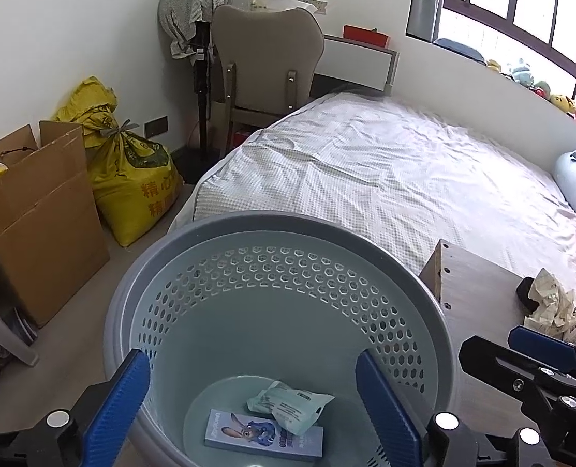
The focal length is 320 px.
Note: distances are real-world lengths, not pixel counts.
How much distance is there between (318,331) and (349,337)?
42mm

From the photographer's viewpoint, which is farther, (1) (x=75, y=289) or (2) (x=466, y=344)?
(1) (x=75, y=289)

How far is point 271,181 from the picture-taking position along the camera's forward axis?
1.931 ft

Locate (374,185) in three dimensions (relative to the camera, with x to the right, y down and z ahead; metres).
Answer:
(0.184, -0.105, 0.655)

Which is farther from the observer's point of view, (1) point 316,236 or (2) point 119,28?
(2) point 119,28

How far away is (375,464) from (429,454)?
0.166m

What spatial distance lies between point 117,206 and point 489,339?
1.238 m

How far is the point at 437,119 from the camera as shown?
1.401 metres

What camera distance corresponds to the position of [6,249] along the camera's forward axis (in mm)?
588

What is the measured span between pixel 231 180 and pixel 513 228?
2.261 ft

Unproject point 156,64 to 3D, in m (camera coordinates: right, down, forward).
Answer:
(-0.590, -0.834, 1.278)

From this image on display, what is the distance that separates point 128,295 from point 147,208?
3.567 feet

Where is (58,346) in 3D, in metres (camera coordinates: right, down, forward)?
(-0.709, 0.331, 0.751)

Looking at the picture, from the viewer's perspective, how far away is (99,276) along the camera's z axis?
39.58 inches

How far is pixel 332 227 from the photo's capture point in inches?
12.17

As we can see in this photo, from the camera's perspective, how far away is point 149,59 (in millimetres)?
1223

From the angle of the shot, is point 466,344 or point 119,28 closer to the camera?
point 466,344

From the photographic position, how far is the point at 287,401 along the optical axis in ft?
1.165

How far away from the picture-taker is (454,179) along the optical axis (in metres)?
0.806

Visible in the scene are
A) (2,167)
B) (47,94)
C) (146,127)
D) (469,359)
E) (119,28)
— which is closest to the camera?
(469,359)

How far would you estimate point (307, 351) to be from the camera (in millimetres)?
380

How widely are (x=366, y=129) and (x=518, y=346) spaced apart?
907mm

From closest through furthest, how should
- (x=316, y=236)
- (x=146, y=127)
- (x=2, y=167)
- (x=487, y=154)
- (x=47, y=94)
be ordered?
1. (x=316, y=236)
2. (x=2, y=167)
3. (x=47, y=94)
4. (x=487, y=154)
5. (x=146, y=127)
